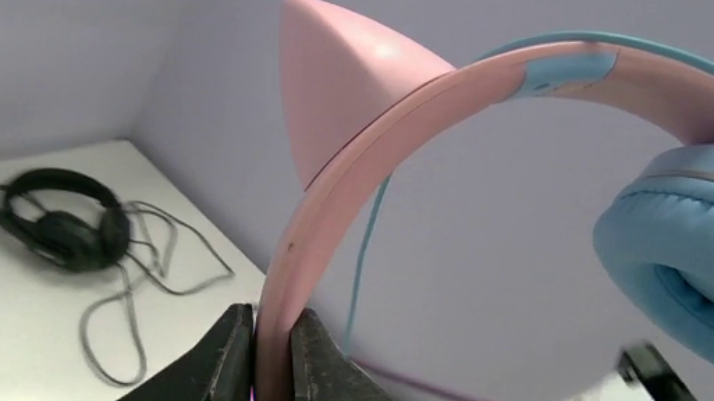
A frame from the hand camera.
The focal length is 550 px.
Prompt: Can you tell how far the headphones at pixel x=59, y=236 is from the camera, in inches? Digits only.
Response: 26.5

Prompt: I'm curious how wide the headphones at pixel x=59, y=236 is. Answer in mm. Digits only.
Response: 179

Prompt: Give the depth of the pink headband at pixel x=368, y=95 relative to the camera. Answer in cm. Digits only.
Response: 13.3

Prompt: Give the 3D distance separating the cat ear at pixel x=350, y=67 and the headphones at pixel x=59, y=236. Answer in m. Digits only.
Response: 0.618

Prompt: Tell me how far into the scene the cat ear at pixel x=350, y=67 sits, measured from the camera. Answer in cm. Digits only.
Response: 13.7

